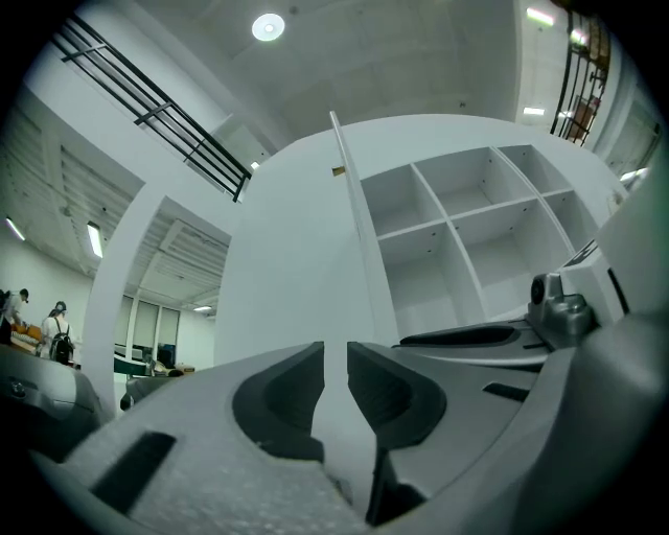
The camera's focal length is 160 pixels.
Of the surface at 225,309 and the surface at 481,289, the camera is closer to the surface at 481,289.
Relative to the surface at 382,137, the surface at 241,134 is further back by 121 centimetres.
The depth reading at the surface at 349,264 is 76 centimetres.
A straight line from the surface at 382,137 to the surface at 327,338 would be 151 centimetres long.
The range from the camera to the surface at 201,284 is 283 centimetres.
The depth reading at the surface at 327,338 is 67 centimetres.
